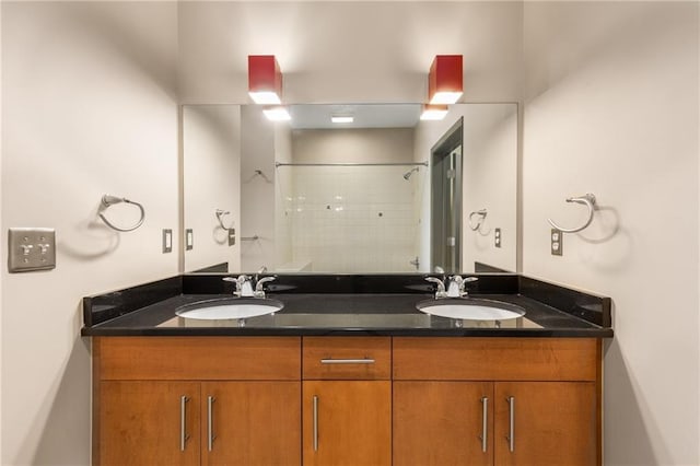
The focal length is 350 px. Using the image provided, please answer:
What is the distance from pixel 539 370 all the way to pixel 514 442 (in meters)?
0.25

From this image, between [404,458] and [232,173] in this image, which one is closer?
[404,458]

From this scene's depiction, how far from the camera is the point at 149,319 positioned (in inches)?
50.2

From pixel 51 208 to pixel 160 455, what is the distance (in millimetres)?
871

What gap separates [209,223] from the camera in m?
1.79

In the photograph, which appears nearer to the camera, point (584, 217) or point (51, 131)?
point (51, 131)

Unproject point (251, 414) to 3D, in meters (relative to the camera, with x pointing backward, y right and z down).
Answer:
(-1.17, -0.33, 0.61)

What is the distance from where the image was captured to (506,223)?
173cm

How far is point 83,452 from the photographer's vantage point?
1.17 m

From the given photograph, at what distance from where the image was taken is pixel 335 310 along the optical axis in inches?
55.6

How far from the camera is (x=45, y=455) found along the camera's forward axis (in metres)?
1.04

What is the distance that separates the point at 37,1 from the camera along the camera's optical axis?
3.27 feet

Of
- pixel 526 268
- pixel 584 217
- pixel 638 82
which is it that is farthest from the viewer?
pixel 526 268

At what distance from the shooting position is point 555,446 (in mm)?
1153

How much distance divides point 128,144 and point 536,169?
1.72 meters

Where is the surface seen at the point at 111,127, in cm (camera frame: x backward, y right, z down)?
(-127, -87, -38)

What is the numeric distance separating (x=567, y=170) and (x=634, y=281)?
498 millimetres

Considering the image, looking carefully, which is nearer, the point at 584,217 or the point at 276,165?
the point at 584,217

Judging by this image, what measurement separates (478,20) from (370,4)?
528mm

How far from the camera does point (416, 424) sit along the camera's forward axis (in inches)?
45.6

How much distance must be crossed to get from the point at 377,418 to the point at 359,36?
5.46 ft

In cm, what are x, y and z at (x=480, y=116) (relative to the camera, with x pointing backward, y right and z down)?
(-173, 65, -58)

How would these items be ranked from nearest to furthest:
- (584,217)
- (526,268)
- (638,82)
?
(638,82) < (584,217) < (526,268)
